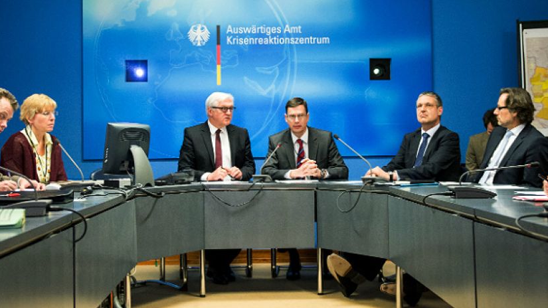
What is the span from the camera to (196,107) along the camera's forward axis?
5.10 meters

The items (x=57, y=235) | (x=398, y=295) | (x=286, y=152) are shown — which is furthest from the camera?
(x=286, y=152)

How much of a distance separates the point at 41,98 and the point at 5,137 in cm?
162

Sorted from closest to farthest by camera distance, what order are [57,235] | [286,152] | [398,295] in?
[57,235] < [398,295] < [286,152]

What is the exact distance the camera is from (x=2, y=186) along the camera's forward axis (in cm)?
277

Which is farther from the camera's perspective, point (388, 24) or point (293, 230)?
point (388, 24)

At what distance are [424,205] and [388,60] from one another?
282 centimetres

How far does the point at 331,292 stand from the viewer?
3938 mm

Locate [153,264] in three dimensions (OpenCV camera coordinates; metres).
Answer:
(-1.06, 0.98, 5.01)

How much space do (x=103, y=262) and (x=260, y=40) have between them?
10.4 feet

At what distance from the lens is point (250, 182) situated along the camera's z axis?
399 cm

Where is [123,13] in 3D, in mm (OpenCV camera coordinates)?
(-1336, -1245, 5052)

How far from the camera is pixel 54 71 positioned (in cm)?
503

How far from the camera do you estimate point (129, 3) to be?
5062mm

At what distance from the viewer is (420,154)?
4.24 metres

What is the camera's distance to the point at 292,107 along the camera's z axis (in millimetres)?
4471

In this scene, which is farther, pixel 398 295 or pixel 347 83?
pixel 347 83

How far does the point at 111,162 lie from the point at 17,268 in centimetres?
195

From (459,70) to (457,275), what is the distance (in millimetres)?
3418

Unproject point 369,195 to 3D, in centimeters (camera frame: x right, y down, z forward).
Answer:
(58, 25, 347)

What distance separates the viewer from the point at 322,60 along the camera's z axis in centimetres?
518

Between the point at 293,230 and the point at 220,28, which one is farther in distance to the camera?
the point at 220,28

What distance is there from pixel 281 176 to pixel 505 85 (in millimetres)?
2415
